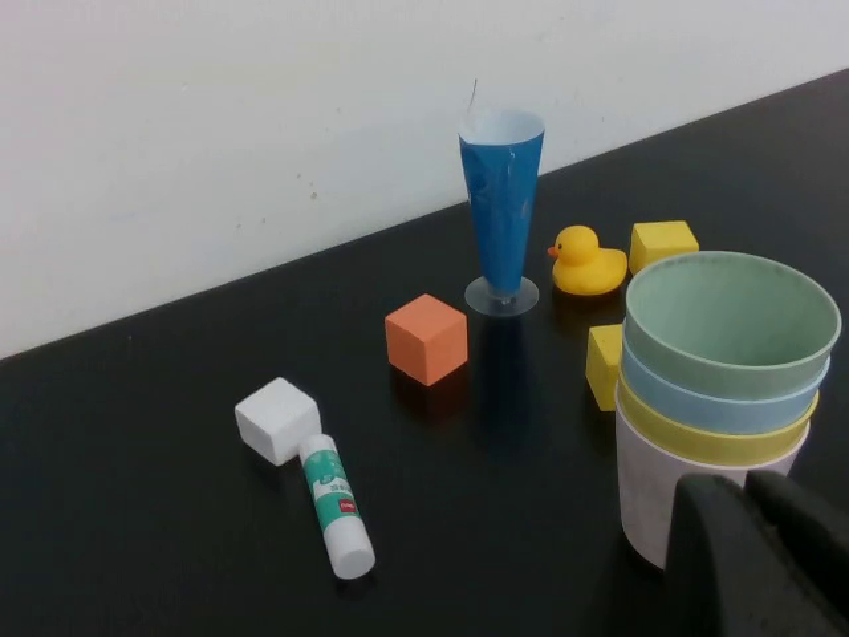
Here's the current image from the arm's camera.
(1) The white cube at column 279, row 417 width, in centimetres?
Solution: ~4.2 centimetres
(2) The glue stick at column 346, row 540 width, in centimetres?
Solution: ~1.8 centimetres
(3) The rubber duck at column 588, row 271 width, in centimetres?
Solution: ~5.3 centimetres
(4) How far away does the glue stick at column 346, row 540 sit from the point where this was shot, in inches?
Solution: ~15.2 inches
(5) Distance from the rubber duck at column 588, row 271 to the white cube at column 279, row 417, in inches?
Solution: ~9.7 inches
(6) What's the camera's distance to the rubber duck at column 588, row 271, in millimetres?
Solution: ~570 millimetres
